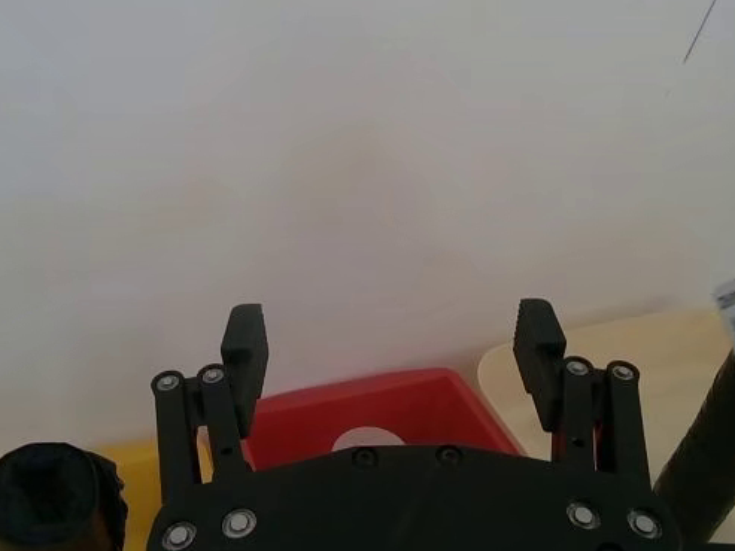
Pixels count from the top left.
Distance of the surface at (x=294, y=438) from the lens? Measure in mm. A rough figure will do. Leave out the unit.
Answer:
418
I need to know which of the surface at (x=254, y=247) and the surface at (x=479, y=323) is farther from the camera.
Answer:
surface at (x=479, y=323)
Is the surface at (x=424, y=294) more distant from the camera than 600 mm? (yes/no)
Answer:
No.
